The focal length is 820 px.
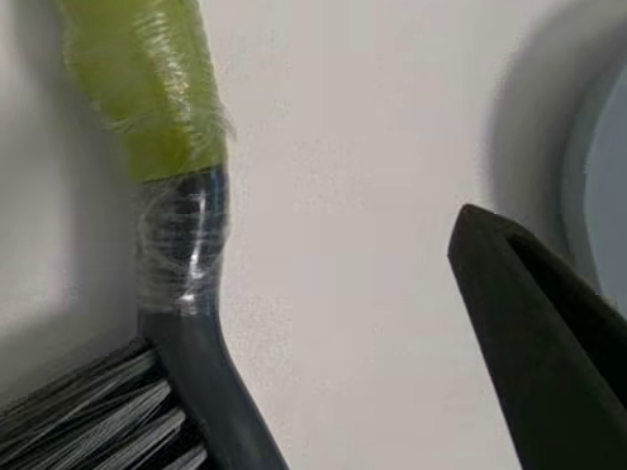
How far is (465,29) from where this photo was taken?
233mm

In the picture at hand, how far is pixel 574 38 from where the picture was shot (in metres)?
0.250

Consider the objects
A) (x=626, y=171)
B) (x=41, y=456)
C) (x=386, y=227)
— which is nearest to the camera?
(x=41, y=456)

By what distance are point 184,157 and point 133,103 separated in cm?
1.5

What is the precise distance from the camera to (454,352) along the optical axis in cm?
24.1

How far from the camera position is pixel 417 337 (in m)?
0.235

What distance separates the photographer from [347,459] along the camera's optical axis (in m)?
0.228

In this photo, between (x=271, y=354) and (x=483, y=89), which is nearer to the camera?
(x=271, y=354)

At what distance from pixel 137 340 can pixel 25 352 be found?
0.090ft

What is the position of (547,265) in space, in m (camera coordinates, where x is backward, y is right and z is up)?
(-0.113, 0.029, -0.004)

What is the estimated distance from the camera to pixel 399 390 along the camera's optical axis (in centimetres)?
23.4

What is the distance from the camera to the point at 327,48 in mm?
215

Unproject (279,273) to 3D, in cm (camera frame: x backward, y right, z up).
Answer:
(-21.4, -1.0, -1.0)

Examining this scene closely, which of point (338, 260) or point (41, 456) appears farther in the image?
point (338, 260)

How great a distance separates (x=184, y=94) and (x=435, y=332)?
108 mm

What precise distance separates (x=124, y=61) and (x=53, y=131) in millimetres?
32

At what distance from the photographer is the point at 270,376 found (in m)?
0.215

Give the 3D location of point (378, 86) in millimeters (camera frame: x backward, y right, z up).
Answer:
(-223, 15, 38)

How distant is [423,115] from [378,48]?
22mm

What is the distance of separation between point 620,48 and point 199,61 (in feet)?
0.461

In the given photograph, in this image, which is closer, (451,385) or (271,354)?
(271,354)

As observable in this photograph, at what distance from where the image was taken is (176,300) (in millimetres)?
174

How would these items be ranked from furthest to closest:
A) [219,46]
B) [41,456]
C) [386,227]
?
[386,227], [219,46], [41,456]
